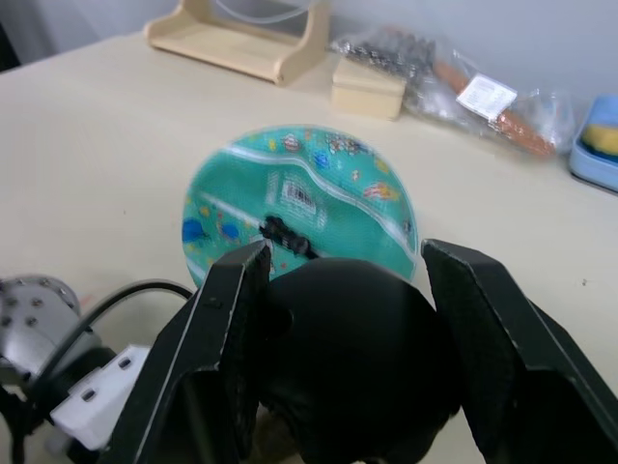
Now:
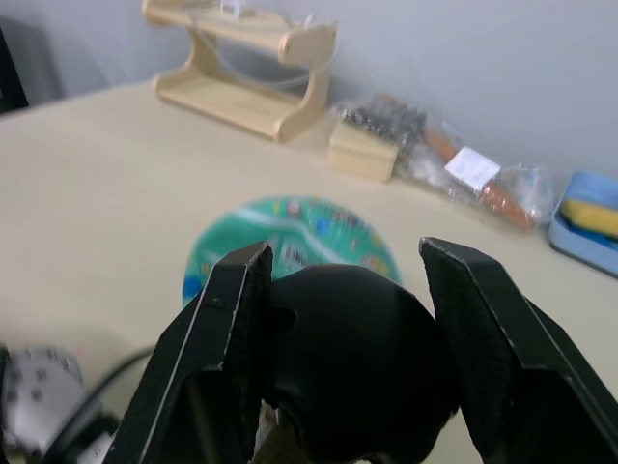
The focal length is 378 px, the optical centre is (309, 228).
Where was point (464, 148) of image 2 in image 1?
[477, 76]
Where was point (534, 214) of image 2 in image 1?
[553, 141]
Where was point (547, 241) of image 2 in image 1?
[567, 168]
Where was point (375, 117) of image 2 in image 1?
[380, 51]
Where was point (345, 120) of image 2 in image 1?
[348, 56]
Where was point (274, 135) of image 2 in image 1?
[274, 78]
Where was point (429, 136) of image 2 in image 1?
[438, 67]
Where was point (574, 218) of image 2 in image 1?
[596, 144]
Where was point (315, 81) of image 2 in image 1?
[314, 18]
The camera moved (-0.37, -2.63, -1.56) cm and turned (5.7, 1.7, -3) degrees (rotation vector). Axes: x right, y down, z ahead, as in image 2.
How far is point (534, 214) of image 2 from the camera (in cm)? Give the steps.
In image 1: (553, 141)
Lens distortion: small
With the camera's turn undone = (553, 141) rotated by (-5.7, -1.7, 3) degrees = (537, 193)
Disparity in y = 193 − 214 = -21 px
Pixels from centre = 193 − 228 = -35 px
Depth = (focal length × move down − pixels from centre × move ahead) / disparity = (378 × (-2.63) − (-35) × (-1.56)) / (-21) = (-994.14 − 54.6) / (-21) = -1048.74 / (-21) = 49.9 cm
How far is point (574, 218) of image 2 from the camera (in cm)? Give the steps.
In image 1: (596, 144)
Lens distortion: small
With the camera's turn undone = (596, 144) rotated by (-5.7, -1.7, 3) degrees = (578, 198)
Disparity in y = 198 − 218 = -20 px
Pixels from centre = 198 − 228 = -30 px
Depth = (focal length × move down − pixels from centre × move ahead) / disparity = (378 × (-2.63) − (-30) × (-1.56)) / (-20) = (-994.14 − 46.8) / (-20) = -1040.94 / (-20) = 52.0 cm
